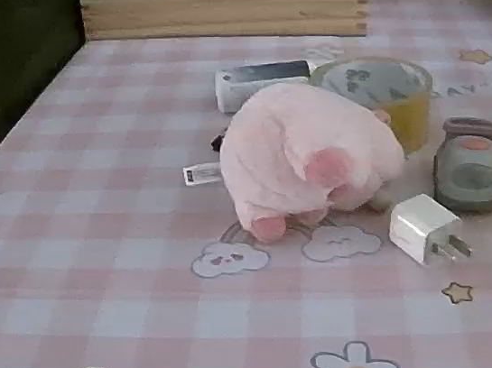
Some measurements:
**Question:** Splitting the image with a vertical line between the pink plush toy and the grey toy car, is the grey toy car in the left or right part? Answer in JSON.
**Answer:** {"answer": "right"}

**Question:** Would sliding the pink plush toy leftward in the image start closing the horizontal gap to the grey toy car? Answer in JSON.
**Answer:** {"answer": "no"}

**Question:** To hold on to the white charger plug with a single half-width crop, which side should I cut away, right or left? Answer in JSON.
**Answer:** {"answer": "left"}

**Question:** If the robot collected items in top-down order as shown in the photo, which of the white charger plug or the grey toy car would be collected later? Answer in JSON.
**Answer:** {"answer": "the white charger plug"}

